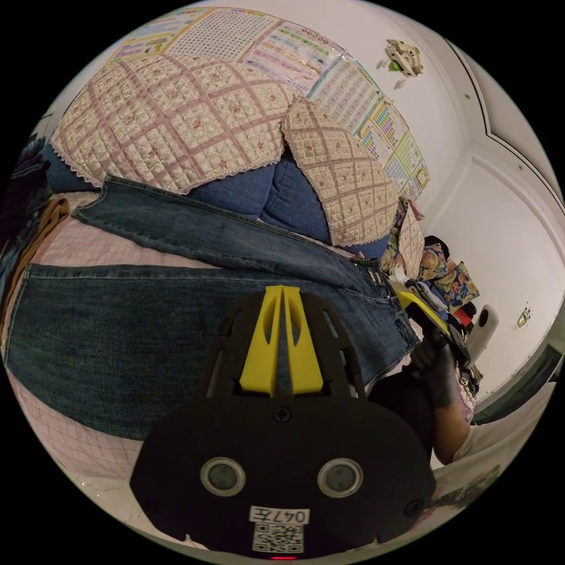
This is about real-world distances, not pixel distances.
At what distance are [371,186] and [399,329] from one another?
1.143 meters

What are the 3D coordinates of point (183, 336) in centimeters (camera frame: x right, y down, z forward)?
(-21.1, 10.6, 30.2)

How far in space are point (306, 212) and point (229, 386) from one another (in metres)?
1.089

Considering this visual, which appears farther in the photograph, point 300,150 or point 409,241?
point 409,241

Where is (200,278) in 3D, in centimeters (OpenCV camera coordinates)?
(-23.1, -2.2, 42.8)

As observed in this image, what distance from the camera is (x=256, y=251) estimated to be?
2.179ft

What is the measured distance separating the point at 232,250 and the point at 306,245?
21.05 inches

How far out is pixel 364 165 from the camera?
39.60 inches

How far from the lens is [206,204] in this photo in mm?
684

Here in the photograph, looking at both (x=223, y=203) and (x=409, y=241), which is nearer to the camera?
(x=223, y=203)

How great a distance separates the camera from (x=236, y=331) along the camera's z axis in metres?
0.082

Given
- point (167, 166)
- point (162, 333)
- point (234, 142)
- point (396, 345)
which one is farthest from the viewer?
point (396, 345)

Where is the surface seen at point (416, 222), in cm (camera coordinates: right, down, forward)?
(188.2, -91.0, 177.9)

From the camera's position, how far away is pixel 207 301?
39.2cm

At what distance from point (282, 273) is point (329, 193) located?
736 mm

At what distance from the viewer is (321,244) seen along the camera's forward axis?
1229mm

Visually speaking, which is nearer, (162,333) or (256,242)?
(162,333)

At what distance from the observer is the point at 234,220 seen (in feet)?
2.482

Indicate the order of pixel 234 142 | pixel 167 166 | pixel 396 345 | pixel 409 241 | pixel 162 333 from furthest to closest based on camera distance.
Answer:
pixel 409 241 → pixel 396 345 → pixel 234 142 → pixel 167 166 → pixel 162 333

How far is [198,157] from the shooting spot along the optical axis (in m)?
0.543

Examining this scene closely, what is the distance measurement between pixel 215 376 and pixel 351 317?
0.709 metres

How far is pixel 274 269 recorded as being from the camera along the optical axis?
0.606 m

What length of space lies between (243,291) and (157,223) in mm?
419
